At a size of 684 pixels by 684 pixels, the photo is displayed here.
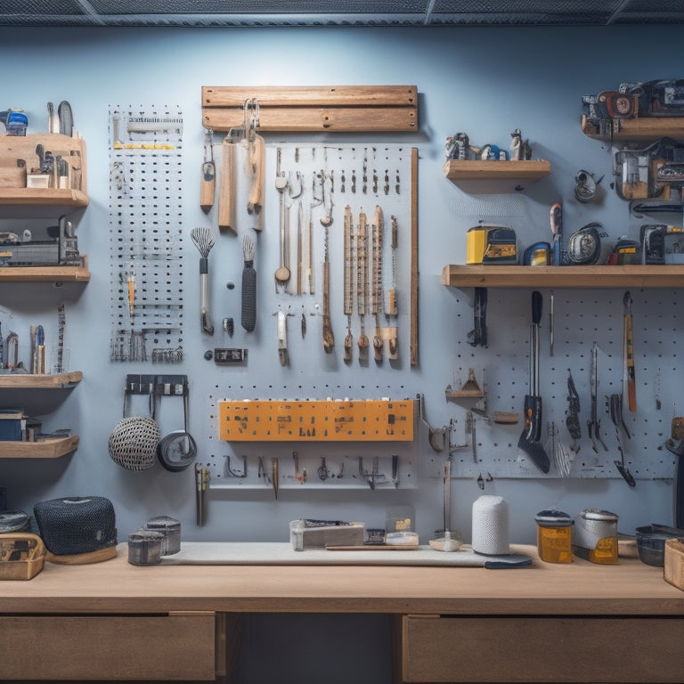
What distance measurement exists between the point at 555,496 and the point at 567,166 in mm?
1415

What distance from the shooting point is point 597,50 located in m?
2.69

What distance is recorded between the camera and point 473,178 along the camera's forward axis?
106 inches

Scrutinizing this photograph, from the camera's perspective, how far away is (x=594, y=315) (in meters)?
2.70

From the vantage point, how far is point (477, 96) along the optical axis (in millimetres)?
2703

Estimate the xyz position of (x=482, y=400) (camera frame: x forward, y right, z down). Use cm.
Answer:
(269, 60, 25)

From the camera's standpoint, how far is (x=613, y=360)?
269cm

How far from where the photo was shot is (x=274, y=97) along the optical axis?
265cm

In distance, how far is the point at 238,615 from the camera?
247cm

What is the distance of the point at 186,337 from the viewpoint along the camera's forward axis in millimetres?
2713

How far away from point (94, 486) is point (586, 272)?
7.26ft

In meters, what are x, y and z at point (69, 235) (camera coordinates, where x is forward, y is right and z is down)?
(2.58, -1.12, -0.44)

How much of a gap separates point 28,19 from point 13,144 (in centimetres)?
55

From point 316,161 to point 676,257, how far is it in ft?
5.01

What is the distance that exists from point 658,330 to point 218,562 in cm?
204

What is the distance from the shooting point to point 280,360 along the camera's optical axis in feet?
8.89

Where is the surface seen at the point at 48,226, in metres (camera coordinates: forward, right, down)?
(2.71, -1.26, -0.50)

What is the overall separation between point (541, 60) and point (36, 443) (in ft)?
8.58
